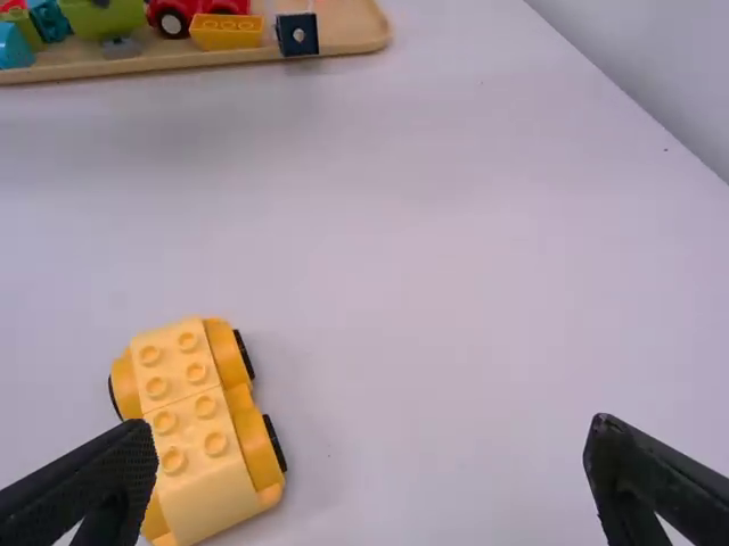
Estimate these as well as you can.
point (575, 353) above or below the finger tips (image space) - above
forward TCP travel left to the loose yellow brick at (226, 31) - 0.38m
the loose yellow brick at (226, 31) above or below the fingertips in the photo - above
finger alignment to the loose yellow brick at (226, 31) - left: 0.13m, up: 0.10m
